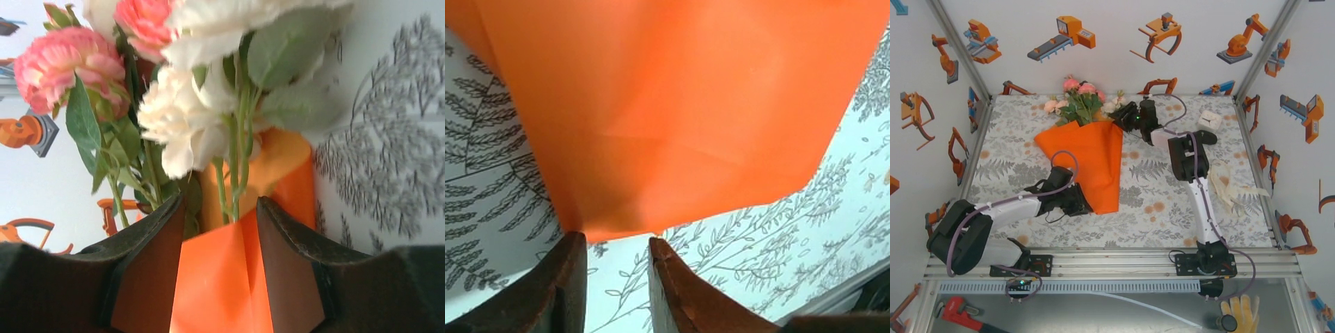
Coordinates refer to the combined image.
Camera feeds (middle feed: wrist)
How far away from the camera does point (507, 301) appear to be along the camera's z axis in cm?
8.6

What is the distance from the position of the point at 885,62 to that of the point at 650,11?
15.3 cm

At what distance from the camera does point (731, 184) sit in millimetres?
171

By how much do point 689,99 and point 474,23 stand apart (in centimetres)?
6.7

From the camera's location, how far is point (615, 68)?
0.378ft

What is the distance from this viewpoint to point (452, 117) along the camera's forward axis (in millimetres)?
102

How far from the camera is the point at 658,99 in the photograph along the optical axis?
132 mm

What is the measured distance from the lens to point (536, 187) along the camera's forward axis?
5.03 inches

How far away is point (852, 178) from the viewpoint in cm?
27.2

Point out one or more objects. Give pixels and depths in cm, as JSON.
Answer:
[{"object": "paper", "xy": [688, 77], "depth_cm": 13.6}]

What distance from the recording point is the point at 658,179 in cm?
14.6

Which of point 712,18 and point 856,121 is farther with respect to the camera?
point 856,121

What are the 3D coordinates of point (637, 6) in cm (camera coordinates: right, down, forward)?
(-0.7, -3.8, 11.2)

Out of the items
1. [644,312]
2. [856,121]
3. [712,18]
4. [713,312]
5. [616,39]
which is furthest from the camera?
[856,121]

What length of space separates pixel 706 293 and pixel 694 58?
0.068 m

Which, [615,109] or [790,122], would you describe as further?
[790,122]

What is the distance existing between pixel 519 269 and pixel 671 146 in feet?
0.196

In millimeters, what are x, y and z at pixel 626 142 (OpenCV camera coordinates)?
(-12, -7, 130)
